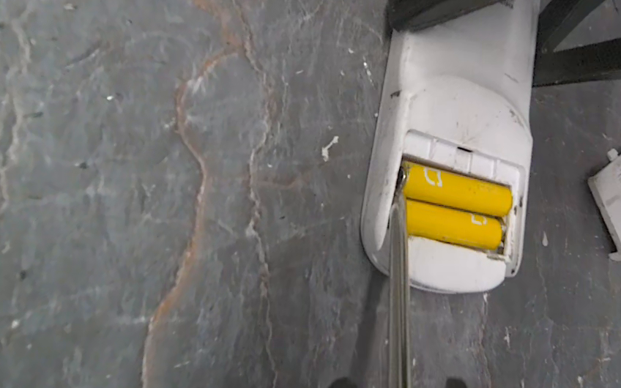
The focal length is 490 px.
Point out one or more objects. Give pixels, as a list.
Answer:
- screwdriver (399,307)

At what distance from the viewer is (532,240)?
190 mm

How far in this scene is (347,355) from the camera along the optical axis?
155mm

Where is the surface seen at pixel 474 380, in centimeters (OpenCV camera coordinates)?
(6.0, 6.2, 17.6)

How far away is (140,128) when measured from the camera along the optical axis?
13.3 centimetres

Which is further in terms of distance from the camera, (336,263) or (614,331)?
(614,331)

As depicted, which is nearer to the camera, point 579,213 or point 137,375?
point 137,375

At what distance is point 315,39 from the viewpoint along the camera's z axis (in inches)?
6.02

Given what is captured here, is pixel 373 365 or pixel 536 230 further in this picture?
pixel 536 230

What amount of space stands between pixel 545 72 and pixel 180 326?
141 mm

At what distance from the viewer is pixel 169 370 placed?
0.135 metres

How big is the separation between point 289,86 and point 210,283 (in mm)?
56

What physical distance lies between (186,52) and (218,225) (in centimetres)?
4.4

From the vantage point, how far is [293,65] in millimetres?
150

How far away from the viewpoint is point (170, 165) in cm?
13.6

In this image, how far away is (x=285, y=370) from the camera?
0.148 m

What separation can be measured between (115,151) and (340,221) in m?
0.064

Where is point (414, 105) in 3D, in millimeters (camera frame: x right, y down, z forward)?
(33, -26, 149)
